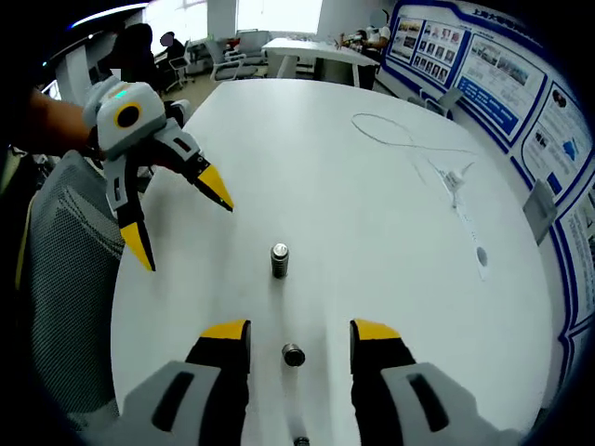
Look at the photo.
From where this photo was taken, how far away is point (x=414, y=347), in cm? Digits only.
17.4
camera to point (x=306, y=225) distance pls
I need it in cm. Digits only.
24.4
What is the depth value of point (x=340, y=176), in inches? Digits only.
11.7
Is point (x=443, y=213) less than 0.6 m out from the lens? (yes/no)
Yes
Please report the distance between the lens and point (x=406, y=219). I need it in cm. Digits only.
26.9
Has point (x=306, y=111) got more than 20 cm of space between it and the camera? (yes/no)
Yes
